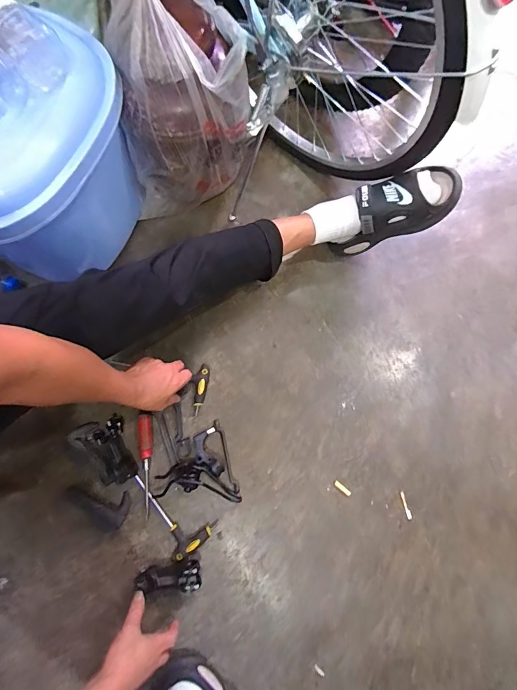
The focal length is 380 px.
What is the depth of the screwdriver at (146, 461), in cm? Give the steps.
Opposite edges: (144, 412), (148, 519)
Real size parallel to the image plane ≈ 20.6 cm
Size in pixels = sqrt((148 - 144)^2 + (519 - 412)^2) = 107 px
Distance = focal length * real size / size in pixels = 380 * 20.6 / 107 = 73.2 cm
